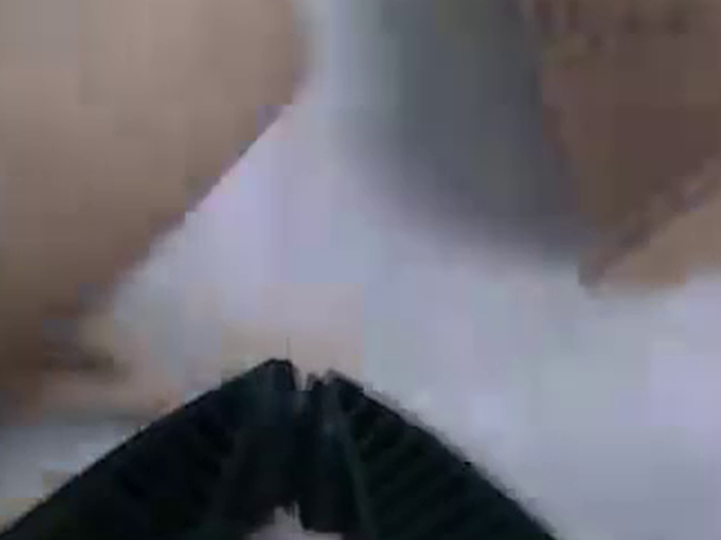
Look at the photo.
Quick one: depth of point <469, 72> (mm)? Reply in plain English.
About 149 mm from the camera.

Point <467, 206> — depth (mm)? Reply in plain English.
Roughly 146 mm from the viewpoint.

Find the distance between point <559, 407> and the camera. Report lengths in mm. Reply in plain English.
Depth: 143 mm.

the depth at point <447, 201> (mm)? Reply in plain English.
146 mm from the camera.

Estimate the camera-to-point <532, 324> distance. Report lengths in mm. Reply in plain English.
Estimated at 144 mm.

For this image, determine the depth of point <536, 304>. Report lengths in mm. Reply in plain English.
144 mm.

